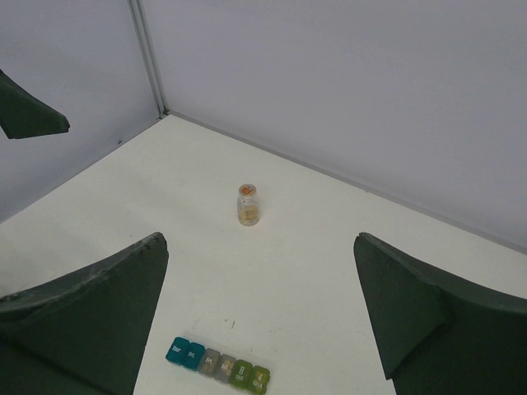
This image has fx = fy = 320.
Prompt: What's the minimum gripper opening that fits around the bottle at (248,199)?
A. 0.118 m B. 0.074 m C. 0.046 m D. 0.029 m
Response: C.

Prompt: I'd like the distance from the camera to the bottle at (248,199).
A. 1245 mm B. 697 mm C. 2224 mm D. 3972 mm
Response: B.

